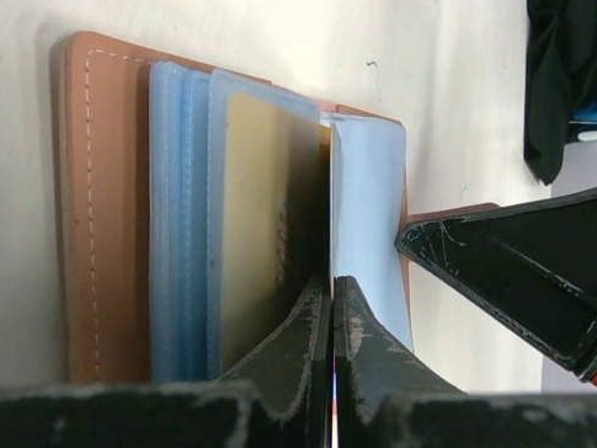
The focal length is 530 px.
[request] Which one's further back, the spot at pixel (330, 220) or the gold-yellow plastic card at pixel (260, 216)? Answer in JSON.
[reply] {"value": "spot at pixel (330, 220)"}
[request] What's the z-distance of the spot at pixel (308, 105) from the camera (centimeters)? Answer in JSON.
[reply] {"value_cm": 15.1}
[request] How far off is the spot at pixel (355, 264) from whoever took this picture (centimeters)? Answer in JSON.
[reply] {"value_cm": 18.3}
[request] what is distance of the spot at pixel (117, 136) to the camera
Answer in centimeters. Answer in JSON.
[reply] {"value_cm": 10.4}
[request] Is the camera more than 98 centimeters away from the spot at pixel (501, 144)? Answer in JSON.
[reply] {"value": false}
